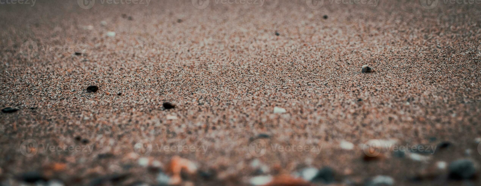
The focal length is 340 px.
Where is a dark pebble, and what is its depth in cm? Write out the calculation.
Position in the image: (461, 169)
Edge pixels: (449, 170), (475, 168)
Size in the image = √((475 − 449)² + (170 − 168)²) = 26 px
Actual size ≈ 1.3 cm
Depth = focal length × actual size ÷ size in the image = 340 × 1.3 ÷ 26 = 17.0 cm
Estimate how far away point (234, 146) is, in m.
0.192
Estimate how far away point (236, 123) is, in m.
0.211
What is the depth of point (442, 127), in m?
0.197
